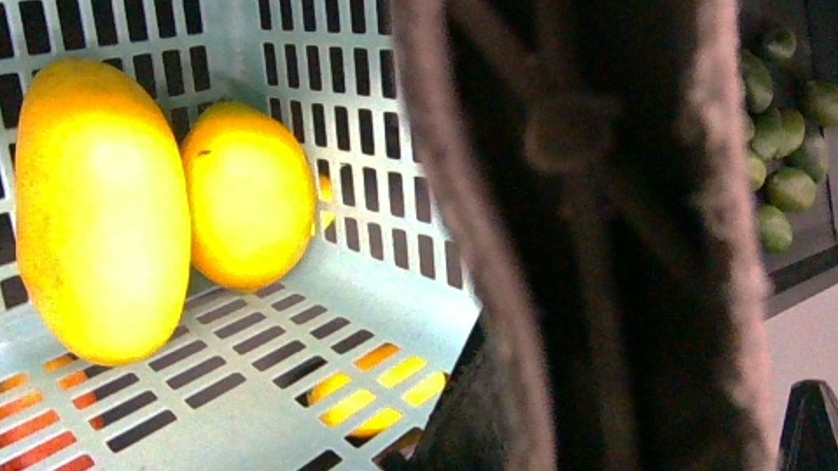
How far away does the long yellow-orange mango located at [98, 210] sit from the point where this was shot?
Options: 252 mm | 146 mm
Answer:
252 mm
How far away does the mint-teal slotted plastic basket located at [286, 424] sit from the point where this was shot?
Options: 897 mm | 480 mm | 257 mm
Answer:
257 mm
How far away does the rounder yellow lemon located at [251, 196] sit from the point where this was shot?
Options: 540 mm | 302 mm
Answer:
302 mm
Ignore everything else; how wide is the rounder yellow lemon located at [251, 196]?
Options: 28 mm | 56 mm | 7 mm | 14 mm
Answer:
56 mm
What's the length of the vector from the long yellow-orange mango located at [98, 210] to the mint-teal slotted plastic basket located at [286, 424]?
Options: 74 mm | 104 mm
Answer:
104 mm
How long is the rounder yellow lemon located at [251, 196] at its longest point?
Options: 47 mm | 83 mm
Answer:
83 mm
